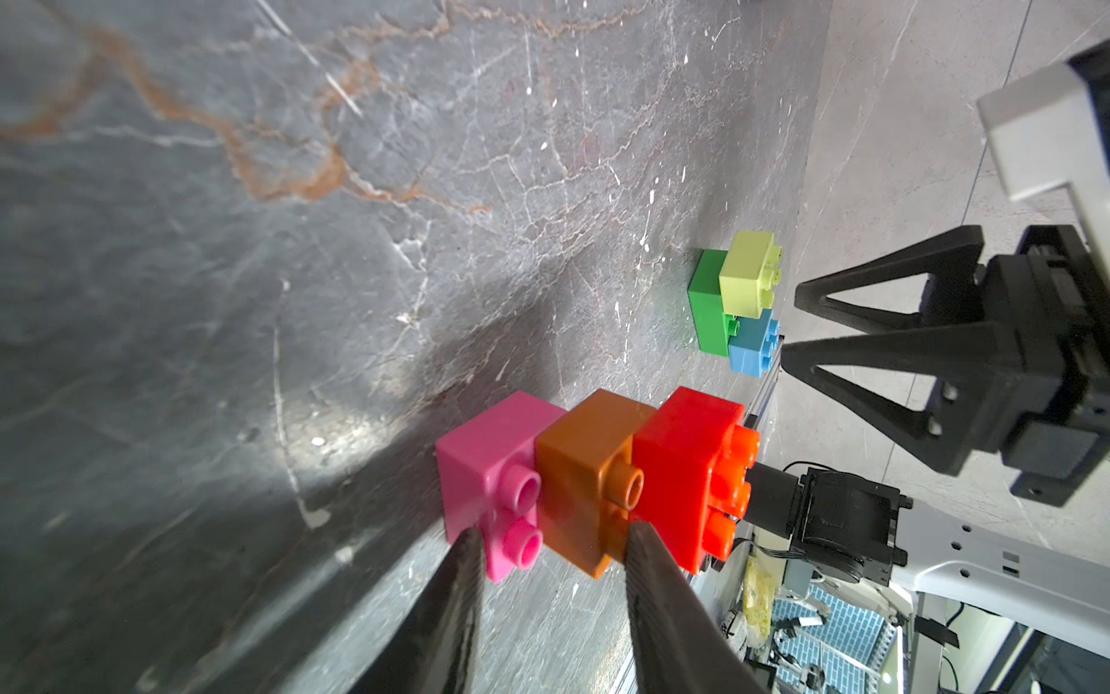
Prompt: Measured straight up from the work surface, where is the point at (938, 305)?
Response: 4.5 inches

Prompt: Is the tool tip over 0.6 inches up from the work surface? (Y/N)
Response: Y

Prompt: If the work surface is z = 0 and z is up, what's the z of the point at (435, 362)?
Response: 0.0 inches

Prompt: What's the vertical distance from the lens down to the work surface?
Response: 2.9 inches

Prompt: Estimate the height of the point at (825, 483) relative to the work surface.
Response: 3.6 inches

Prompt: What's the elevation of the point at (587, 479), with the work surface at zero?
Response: 1.4 inches

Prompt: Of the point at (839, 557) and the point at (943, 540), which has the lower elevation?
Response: the point at (839, 557)

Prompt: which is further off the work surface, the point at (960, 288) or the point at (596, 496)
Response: the point at (960, 288)

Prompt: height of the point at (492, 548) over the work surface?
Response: 0.8 inches

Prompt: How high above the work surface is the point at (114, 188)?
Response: 0.0 inches

